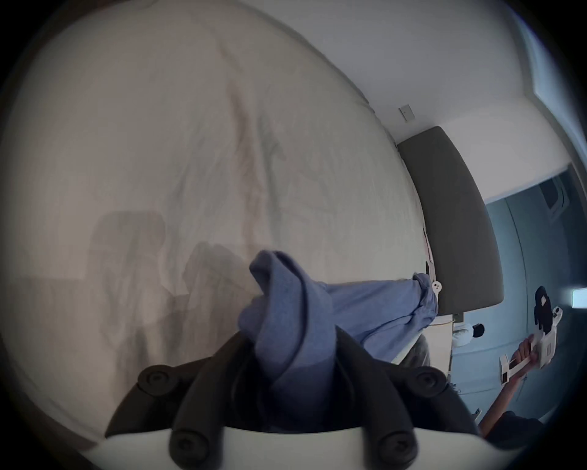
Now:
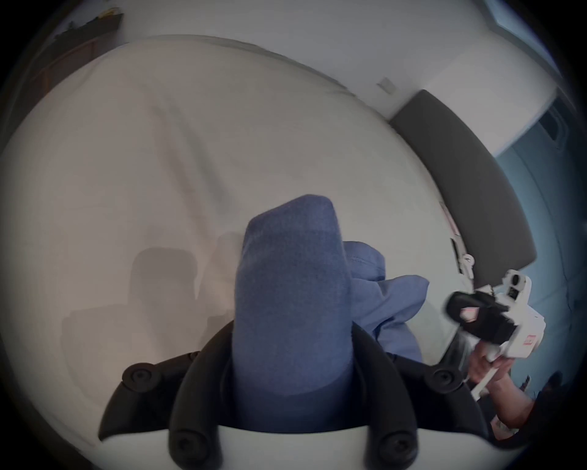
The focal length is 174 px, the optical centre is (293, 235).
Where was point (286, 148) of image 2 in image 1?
[318, 133]
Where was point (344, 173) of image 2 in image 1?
[357, 171]
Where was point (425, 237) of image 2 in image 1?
[407, 252]
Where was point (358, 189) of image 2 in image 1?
[365, 189]
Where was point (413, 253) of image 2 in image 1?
[397, 259]
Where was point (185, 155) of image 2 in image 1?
[240, 102]
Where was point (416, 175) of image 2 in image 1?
[409, 199]
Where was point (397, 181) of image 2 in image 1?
[394, 197]
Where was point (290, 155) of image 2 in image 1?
[321, 140]
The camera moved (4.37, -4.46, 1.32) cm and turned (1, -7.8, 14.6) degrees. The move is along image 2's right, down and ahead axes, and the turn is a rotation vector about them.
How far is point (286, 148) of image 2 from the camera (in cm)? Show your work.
In image 1: (318, 133)
Lens distortion: too large to triangulate
Estimated depth ≈ 24.3 cm
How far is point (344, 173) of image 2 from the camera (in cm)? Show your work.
In image 1: (357, 171)
Lens distortion: too large to triangulate
Estimated depth ≈ 29.5 cm
